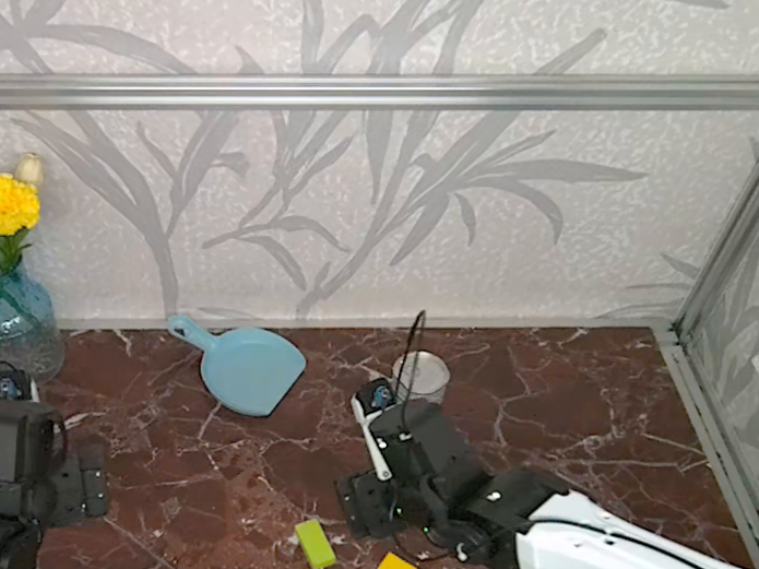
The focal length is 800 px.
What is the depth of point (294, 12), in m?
0.915
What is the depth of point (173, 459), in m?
1.083
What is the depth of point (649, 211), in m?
1.128
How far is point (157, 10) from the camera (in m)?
0.909
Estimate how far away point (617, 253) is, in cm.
118.4
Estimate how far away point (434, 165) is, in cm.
107.0
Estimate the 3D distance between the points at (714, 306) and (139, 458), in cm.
88.1
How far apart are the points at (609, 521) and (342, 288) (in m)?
0.717
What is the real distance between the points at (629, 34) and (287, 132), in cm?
41.6
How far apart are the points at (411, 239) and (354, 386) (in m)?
0.228
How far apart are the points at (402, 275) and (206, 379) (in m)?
0.339
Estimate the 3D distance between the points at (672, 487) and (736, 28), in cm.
56.0
